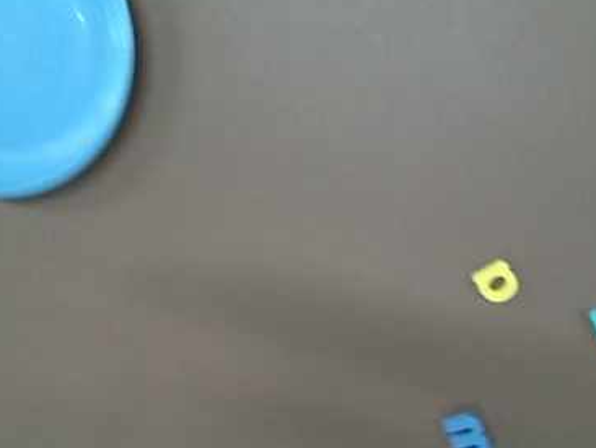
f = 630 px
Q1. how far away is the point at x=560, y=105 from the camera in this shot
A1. 41 centimetres

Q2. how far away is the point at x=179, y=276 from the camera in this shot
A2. 45 centimetres

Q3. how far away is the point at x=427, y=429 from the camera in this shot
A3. 45 centimetres

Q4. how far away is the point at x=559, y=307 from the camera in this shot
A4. 43 centimetres

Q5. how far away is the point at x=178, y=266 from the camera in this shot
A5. 45 centimetres

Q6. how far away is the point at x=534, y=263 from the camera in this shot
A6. 43 centimetres

